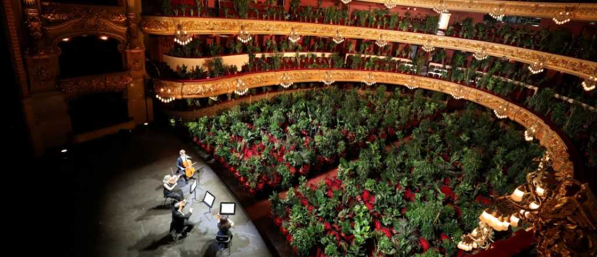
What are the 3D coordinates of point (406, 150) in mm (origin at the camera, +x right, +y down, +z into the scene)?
(5500, 1141, 14805)

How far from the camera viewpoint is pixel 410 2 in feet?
68.4

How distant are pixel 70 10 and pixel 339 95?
15155mm

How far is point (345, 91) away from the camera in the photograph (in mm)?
21828

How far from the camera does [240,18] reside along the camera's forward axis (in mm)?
15625

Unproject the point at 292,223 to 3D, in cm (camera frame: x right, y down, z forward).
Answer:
(-20, 316, 972)

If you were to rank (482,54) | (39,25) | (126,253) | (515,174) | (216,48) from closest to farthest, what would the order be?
(126,253) → (39,25) → (515,174) → (216,48) → (482,54)

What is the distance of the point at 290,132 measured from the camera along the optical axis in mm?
15531

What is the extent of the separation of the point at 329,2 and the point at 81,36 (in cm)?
1590

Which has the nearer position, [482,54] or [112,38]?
[112,38]

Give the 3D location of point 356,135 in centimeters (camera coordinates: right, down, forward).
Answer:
(320, 37, 1606)

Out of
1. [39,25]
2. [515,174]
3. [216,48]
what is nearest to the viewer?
[39,25]

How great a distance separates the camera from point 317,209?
10.6 metres

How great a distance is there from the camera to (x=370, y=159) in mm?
14000

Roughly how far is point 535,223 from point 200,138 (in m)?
13.1

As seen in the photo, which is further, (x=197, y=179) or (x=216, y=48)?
(x=216, y=48)

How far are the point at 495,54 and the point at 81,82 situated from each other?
74.9 ft

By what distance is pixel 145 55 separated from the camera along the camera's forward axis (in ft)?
50.2

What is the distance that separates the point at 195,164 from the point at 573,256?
465 inches

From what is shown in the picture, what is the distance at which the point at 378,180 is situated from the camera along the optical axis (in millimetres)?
13297

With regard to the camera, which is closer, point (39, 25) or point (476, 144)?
point (39, 25)

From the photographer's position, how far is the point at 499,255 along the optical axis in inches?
144

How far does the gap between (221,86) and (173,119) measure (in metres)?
3.01
